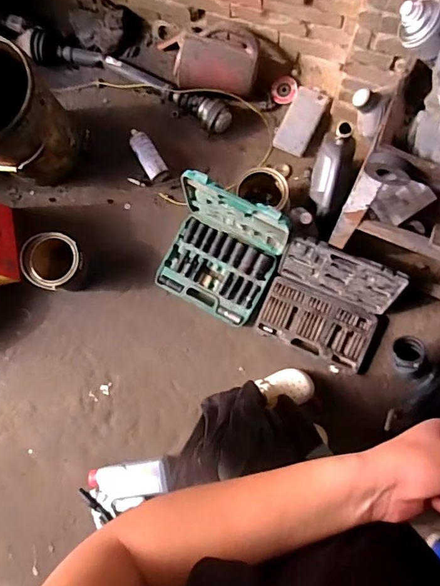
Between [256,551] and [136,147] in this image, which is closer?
[256,551]

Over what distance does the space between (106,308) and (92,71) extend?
79.6 cm

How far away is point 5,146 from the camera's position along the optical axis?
3.876 feet

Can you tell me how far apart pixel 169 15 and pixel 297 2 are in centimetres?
43.4

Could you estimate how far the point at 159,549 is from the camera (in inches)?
12.69

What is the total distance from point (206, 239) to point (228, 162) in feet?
0.92

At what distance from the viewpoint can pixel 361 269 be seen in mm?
1224

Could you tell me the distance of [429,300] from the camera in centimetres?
134.7

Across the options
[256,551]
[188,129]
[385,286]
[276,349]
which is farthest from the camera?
[188,129]

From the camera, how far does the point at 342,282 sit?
50.96 inches

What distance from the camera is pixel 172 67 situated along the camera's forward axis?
1.53 meters

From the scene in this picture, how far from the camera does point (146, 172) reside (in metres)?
1.43

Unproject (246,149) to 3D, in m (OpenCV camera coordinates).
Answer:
(0.088, -0.467, 1.466)

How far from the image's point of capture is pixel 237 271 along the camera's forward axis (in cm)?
138.8

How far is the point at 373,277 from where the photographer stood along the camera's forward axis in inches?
48.24

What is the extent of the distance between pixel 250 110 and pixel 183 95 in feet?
0.71

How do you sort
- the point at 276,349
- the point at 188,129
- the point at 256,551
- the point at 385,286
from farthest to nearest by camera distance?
the point at 188,129, the point at 276,349, the point at 385,286, the point at 256,551

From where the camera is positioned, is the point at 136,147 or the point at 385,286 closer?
the point at 385,286

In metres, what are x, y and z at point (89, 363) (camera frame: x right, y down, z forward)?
(-0.416, 0.224, 1.429)

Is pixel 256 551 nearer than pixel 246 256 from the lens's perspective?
Yes

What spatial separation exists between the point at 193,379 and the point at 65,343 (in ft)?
1.44

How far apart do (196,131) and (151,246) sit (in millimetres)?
420

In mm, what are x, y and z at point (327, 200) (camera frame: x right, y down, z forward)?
(278, -240, 1165)
